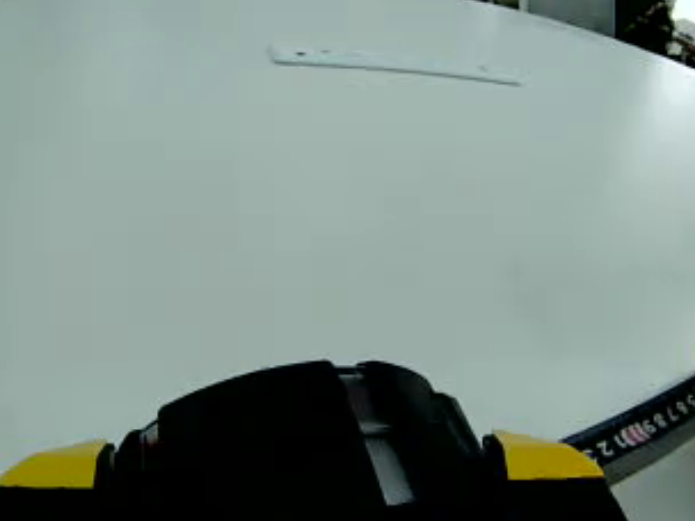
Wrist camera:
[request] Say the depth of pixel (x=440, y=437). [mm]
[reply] About 86 mm.
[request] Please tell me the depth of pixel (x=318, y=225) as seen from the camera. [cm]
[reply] About 26.0 cm.
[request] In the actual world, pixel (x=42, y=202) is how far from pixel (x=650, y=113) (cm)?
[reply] About 72.3 cm.
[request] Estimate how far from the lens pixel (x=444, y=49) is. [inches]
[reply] About 22.7 in.
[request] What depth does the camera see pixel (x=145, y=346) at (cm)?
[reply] About 18.2 cm.
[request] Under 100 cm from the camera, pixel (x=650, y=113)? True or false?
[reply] True.
